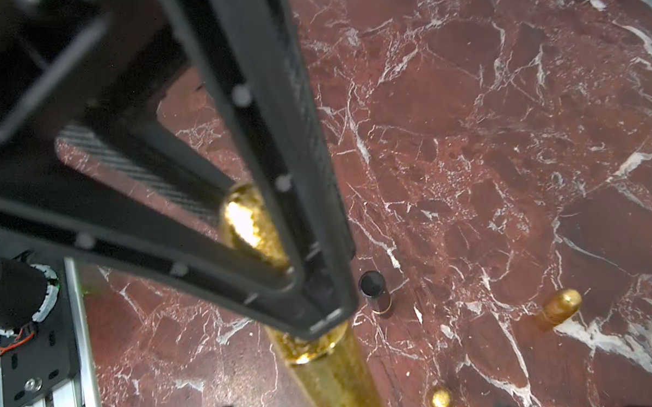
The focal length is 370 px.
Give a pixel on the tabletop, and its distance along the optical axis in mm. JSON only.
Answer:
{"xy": [584, 176], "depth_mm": 333}

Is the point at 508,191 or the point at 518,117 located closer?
the point at 508,191

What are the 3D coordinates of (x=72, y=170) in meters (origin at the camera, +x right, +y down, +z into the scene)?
(-0.045, -0.005, 0.070)

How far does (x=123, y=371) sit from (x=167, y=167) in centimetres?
35.9

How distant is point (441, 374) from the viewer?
295 mm

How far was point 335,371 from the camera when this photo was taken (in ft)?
0.290

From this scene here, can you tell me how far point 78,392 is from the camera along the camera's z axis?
1.242ft

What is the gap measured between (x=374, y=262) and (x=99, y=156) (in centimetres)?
28.8

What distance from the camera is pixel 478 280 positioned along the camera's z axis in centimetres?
31.9

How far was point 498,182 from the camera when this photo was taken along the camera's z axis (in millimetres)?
353

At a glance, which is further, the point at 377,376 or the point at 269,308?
the point at 377,376

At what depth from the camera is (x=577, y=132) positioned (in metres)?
0.353

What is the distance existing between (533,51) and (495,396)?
35.2 centimetres

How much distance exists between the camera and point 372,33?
48.6 centimetres

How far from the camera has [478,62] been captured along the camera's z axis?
422mm

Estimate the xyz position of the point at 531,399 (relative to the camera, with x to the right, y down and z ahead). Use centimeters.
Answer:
(16.2, 14.5, 27.0)

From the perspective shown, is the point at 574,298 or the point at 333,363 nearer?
the point at 333,363
